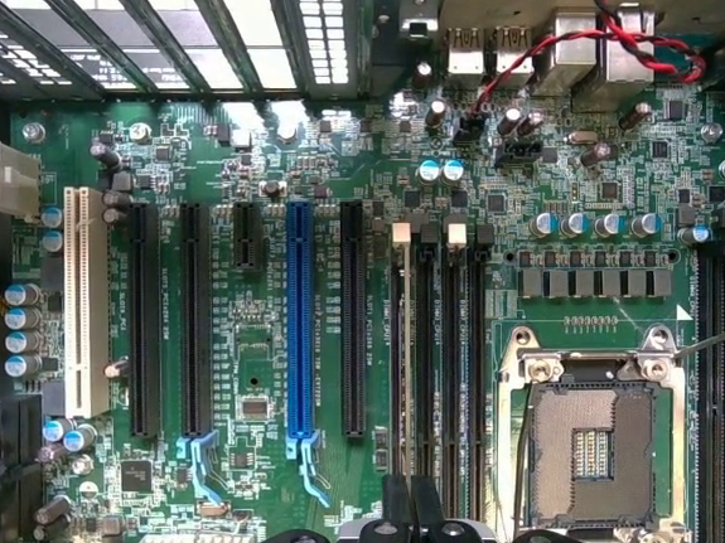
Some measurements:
The way the ram must go, vertically in the frame, to land at the processor socket is down.
Which way the processor socket moves to reach the ram, left or right in the image: left.
